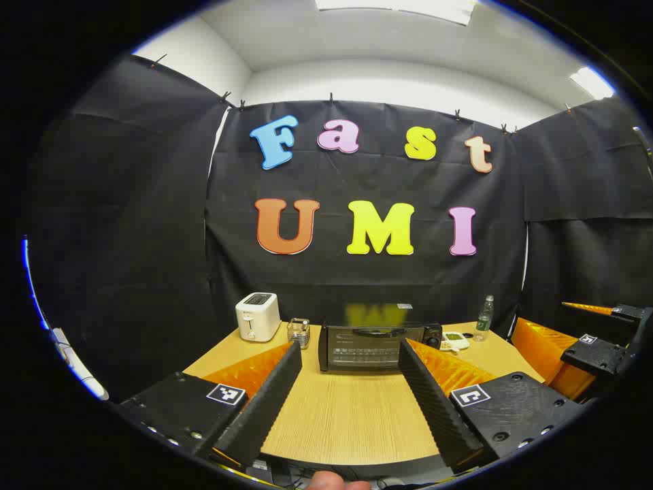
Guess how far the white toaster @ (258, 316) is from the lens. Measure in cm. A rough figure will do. Roughly 66 cm from the viewpoint.
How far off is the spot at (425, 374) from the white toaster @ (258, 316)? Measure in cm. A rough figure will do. I get 67 cm.
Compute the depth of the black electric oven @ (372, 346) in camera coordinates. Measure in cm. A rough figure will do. Depth: 48 cm.
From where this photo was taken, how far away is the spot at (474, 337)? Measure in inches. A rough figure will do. It's 23 in away.
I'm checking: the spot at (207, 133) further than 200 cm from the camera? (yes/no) No.
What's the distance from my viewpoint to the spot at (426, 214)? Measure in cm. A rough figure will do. Somewhere near 96 cm.
